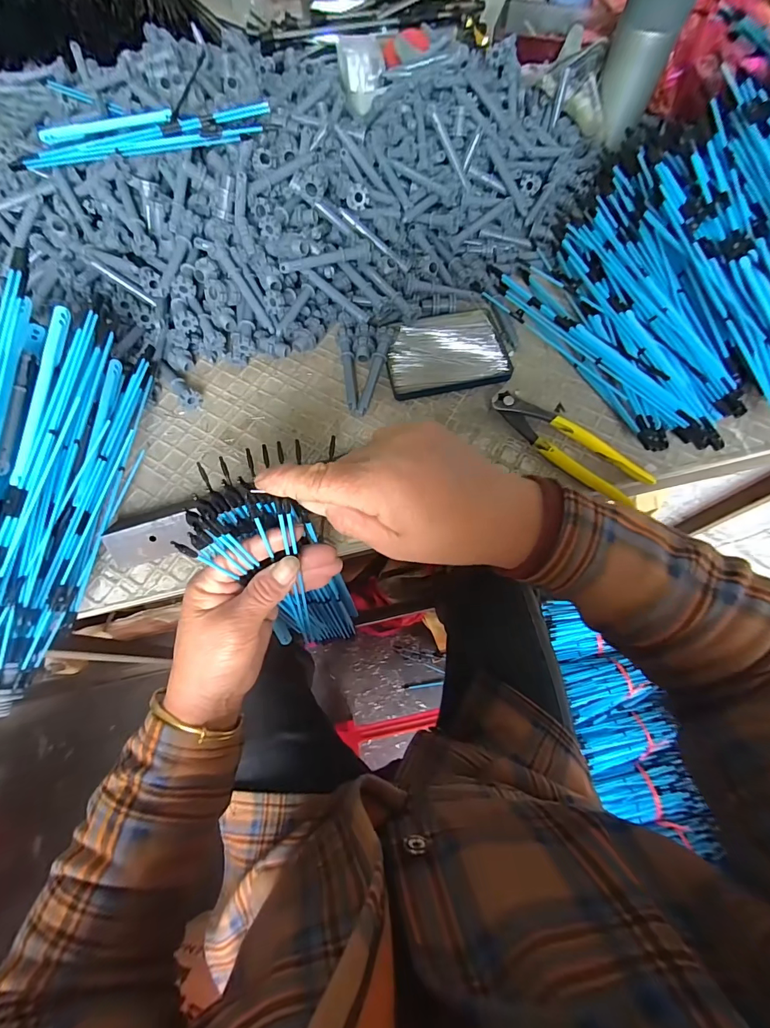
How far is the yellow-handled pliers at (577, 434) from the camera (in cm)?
39.9
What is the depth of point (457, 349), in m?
0.437
